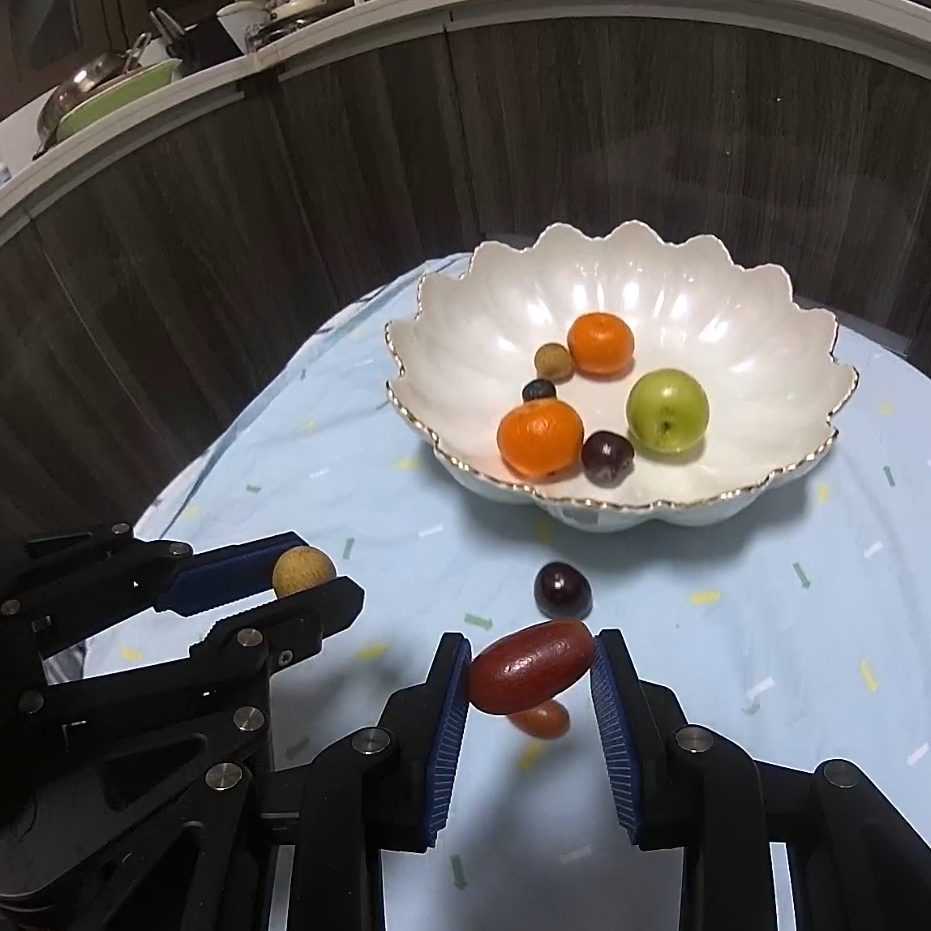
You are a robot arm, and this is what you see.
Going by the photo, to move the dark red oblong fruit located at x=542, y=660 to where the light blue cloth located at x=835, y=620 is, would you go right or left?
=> Right.
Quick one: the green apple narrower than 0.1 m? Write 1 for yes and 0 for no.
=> 1
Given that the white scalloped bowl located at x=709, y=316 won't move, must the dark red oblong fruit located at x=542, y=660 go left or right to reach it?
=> Right.
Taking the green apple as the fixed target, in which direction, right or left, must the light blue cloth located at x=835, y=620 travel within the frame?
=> Left.
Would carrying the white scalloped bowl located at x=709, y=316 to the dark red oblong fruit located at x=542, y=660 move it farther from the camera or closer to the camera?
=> Closer.
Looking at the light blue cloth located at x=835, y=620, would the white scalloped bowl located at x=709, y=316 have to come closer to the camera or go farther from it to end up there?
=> Closer.
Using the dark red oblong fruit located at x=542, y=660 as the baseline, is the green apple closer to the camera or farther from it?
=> Farther.
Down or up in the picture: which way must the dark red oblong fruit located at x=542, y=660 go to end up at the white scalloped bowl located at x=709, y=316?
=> Up.
